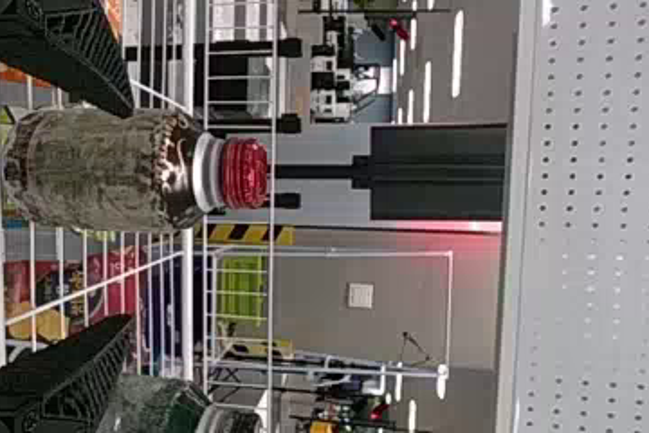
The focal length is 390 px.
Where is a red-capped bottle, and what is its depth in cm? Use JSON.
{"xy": [103, 172], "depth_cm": 18.5}
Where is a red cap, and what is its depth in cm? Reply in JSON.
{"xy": [244, 166], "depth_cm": 19.6}
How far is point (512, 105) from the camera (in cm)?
38.7
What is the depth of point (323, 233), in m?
2.093
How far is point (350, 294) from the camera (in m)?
2.048
